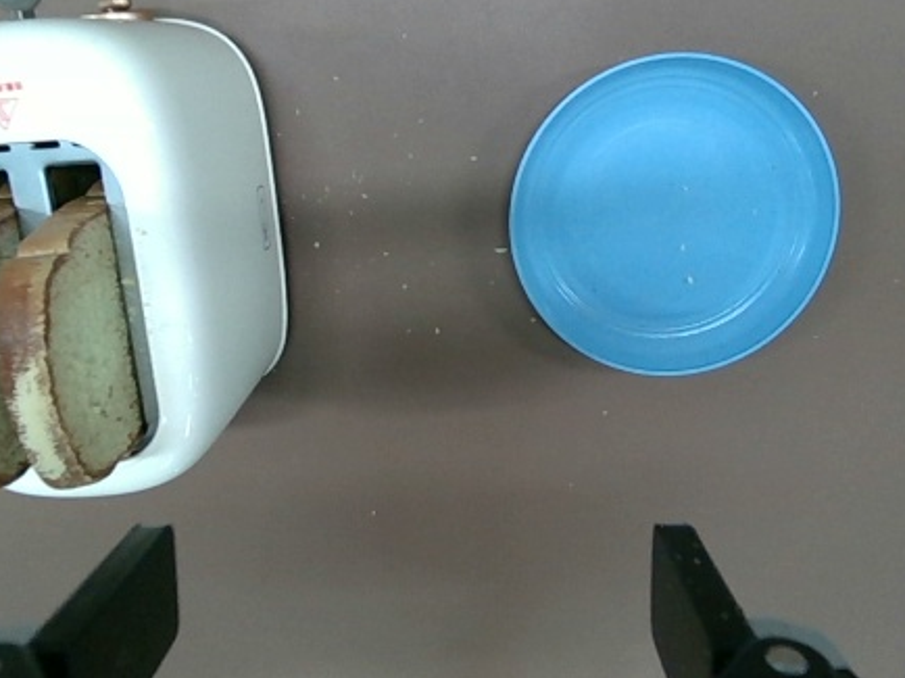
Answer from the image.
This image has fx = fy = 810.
If the robot's rightward approach in the camera view was meant to end in line with the toaster, which error did it make, overshot or stopped short? overshot
If the robot's leftward approach in the camera view was meant to end in line with the toaster, which error did it make, overshot or stopped short? stopped short
